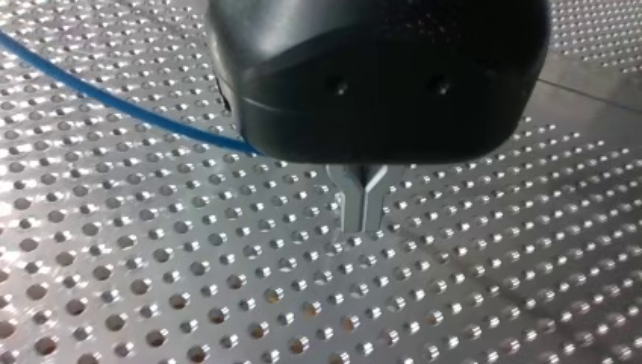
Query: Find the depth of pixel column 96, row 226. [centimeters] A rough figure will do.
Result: Approx. 24 centimeters.
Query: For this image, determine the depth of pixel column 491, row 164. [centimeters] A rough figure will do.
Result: Approx. 33 centimeters.
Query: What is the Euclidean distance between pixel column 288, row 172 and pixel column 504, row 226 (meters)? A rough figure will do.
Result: Approx. 0.14 meters.
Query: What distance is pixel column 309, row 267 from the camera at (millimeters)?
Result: Approx. 247 millimeters.
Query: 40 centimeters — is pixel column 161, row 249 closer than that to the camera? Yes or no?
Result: Yes.
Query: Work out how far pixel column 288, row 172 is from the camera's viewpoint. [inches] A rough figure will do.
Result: Approx. 11 inches.
